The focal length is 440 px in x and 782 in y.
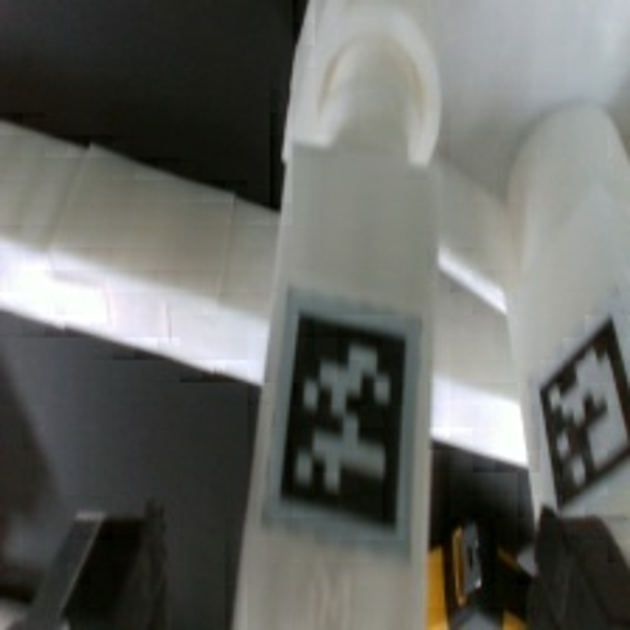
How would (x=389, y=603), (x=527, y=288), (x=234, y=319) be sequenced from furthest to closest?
(x=234, y=319) > (x=527, y=288) > (x=389, y=603)

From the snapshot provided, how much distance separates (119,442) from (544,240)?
0.208 m

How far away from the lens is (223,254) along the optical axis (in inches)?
5.74

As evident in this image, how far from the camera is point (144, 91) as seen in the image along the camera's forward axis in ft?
0.469

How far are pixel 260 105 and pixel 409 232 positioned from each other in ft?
0.247

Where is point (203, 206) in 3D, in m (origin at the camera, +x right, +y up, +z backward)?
(-0.040, 0.020, -0.152)

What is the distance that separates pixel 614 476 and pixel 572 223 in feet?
0.125

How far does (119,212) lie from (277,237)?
51mm

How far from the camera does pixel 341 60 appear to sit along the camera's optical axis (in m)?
0.096

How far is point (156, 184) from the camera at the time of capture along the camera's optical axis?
0.499 ft

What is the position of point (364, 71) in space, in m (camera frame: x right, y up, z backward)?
(0.009, 0.028, -0.094)

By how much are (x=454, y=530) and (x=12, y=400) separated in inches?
9.13

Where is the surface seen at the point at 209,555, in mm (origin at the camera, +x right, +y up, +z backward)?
(-71, -89, -286)

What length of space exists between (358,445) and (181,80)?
0.322 ft

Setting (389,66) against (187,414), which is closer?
(389,66)

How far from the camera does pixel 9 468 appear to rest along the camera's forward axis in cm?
25.7

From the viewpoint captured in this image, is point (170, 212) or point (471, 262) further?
point (170, 212)

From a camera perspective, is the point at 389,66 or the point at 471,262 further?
the point at 471,262

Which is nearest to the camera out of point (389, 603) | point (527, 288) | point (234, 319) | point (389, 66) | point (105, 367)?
point (389, 603)

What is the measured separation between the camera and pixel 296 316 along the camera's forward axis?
0.079 meters

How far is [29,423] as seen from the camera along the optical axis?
234 mm

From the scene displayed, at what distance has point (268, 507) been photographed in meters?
0.073

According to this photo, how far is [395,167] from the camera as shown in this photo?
8.4 cm
